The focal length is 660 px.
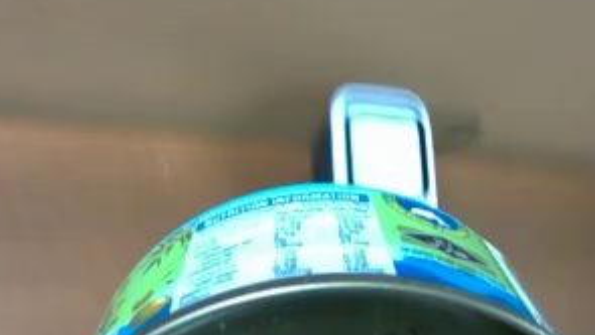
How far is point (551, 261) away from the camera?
59.9 centimetres

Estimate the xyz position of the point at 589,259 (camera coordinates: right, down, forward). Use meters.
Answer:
(0.286, 0.089, 0.615)

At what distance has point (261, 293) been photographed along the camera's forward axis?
0.067 metres

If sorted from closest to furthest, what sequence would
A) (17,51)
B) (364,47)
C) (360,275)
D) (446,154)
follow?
(360,275) → (17,51) → (364,47) → (446,154)

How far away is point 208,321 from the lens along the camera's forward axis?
0.223ft

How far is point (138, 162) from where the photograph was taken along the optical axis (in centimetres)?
53.4

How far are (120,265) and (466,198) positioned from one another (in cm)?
32.2

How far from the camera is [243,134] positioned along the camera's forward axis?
0.582 m

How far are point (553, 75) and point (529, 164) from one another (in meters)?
0.106

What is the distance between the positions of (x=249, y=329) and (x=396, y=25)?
480 millimetres

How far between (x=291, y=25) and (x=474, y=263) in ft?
1.472

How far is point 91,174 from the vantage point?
1.693ft

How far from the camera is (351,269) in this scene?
0.226ft

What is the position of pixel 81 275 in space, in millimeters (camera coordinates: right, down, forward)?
(-152, 77, 466)

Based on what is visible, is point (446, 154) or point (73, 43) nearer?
point (73, 43)

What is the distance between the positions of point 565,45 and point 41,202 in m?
0.447

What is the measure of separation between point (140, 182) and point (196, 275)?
46.2 cm

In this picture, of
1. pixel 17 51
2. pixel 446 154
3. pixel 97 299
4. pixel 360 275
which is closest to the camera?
pixel 360 275

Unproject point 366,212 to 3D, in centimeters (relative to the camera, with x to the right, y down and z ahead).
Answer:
(0.9, 0.6, 8.4)

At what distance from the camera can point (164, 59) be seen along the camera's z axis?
1.713ft

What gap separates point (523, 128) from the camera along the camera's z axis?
656mm

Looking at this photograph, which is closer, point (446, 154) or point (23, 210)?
point (23, 210)
